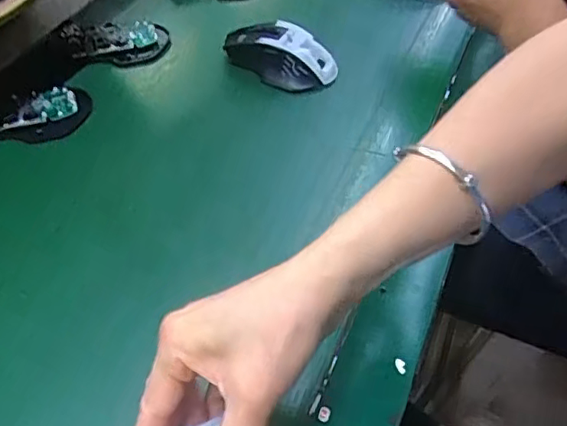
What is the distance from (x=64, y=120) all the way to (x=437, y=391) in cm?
78.8

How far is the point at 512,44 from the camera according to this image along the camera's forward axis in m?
0.641

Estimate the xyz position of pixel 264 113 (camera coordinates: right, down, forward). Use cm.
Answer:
(-1.8, -9.4, 56.1)

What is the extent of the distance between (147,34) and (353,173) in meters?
0.265

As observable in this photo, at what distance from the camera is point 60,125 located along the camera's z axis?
20.17 inches

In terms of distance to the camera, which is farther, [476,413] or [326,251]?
[476,413]

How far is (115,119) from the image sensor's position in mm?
543

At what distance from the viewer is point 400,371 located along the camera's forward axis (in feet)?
1.243

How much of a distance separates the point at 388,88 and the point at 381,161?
0.171 m

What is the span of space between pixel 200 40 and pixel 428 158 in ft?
1.402

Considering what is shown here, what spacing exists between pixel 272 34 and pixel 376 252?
0.365m

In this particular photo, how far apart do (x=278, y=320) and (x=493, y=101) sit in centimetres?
14.8

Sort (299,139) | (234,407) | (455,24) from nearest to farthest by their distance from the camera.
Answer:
1. (234,407)
2. (299,139)
3. (455,24)

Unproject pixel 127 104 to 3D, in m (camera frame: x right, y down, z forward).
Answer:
(-0.147, -0.102, 0.557)

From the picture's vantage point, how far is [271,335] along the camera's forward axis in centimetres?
26.4

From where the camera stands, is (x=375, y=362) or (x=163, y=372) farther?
(x=375, y=362)

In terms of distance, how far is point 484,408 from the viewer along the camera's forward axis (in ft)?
3.325

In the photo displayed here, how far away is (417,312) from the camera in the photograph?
0.404 metres

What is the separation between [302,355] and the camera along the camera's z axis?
266mm

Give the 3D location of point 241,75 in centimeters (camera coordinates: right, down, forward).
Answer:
(-4.2, -13.6, 58.8)

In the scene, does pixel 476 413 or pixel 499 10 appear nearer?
pixel 499 10

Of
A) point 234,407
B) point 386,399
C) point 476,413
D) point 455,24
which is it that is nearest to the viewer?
point 234,407

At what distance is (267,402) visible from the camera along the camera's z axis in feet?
0.865
